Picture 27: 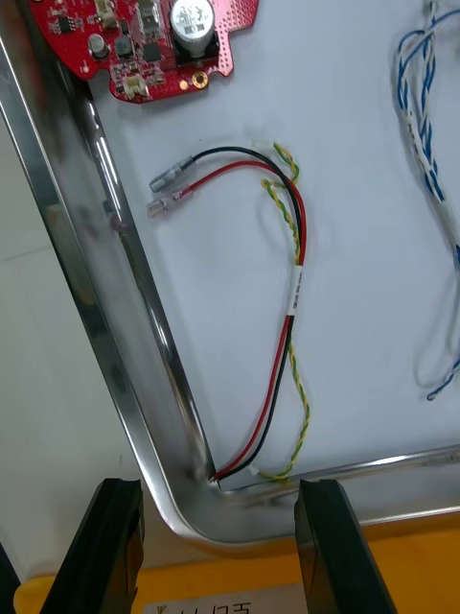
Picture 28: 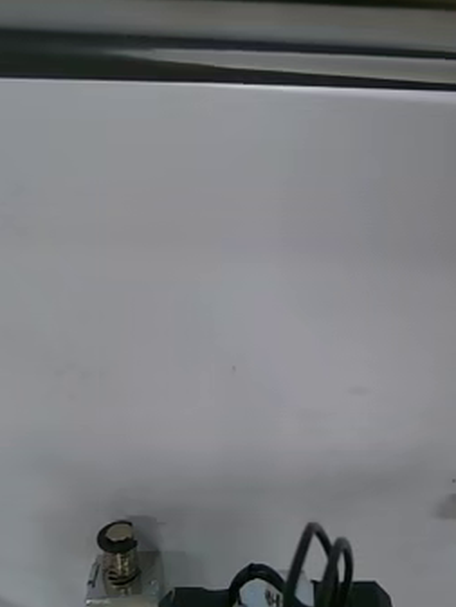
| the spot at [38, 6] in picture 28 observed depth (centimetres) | 6.1 |
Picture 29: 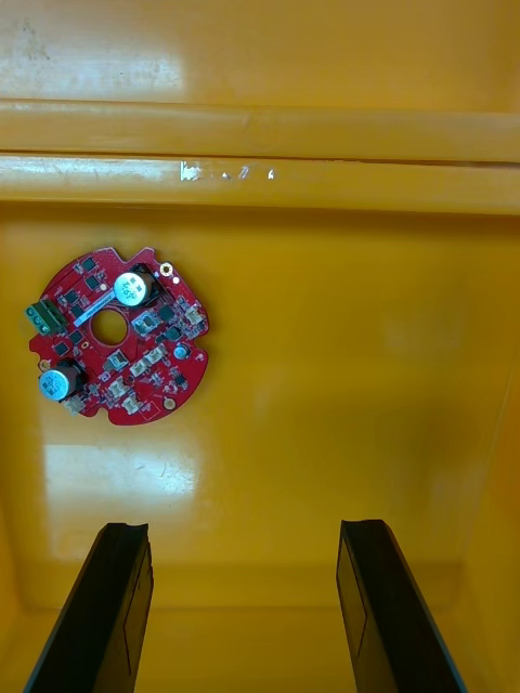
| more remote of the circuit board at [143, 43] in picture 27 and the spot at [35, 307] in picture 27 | spot at [35, 307] in picture 27 |
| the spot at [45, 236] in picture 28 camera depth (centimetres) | 9.6 |
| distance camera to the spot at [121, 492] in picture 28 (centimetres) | 11.5 |
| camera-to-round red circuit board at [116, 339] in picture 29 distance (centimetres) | 21.8 |
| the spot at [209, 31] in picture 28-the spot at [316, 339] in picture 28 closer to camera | spot at [209, 31] in picture 28 |
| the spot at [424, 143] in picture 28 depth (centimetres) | 8.9 |
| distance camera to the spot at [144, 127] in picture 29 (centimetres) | 13.7 |
